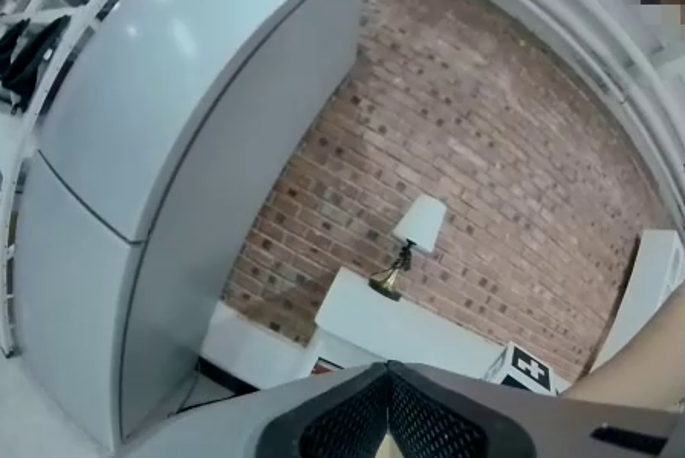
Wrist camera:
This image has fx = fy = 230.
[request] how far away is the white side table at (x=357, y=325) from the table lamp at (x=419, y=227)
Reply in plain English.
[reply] It comes to 46.5 centimeters.
